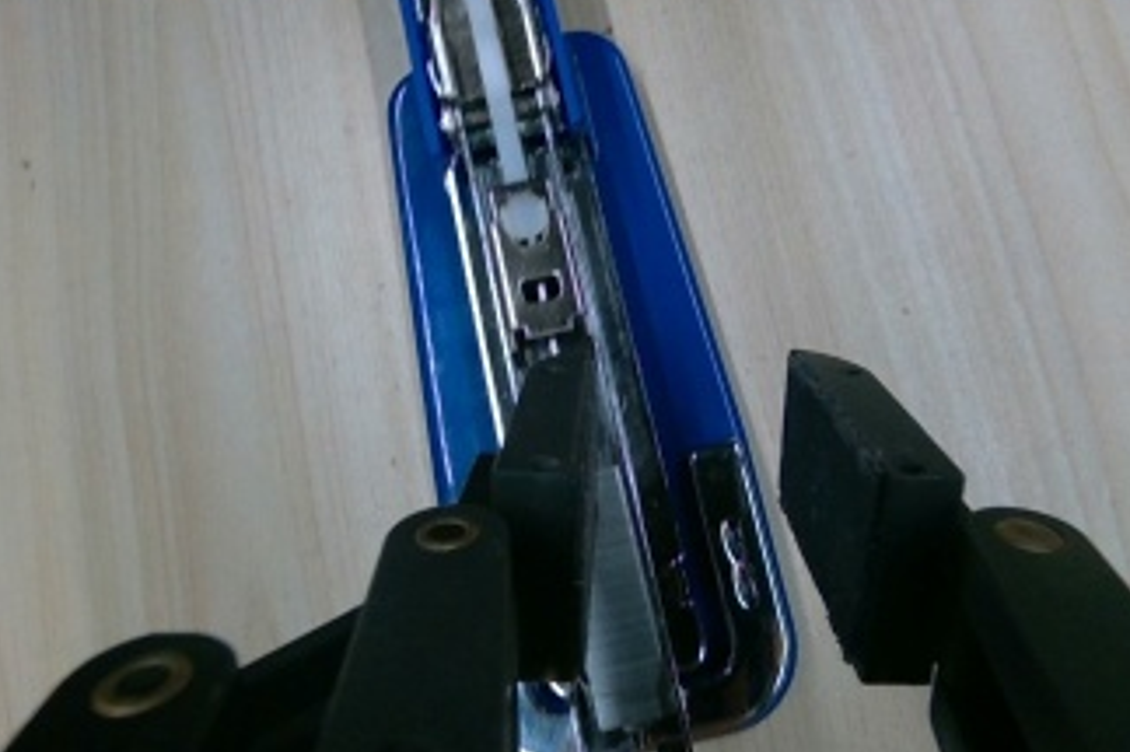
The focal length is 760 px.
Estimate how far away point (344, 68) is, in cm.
16.0
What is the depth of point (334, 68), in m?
0.160
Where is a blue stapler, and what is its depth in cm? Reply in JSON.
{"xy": [547, 253], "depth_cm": 12.4}
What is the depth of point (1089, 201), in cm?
15.0
